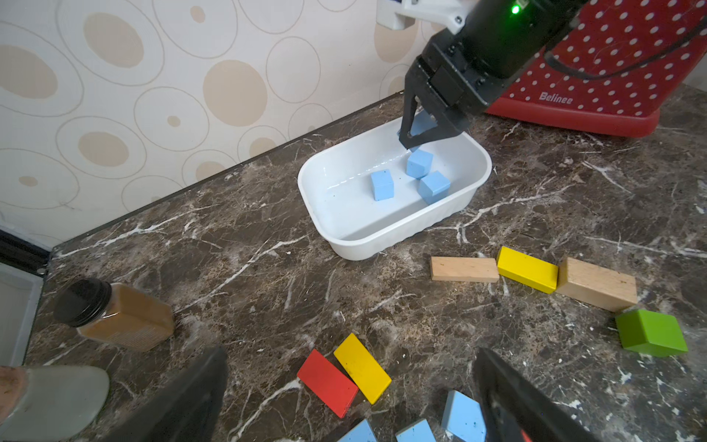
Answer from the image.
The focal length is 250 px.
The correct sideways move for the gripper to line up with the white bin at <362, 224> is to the right.
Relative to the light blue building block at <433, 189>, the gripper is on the left.
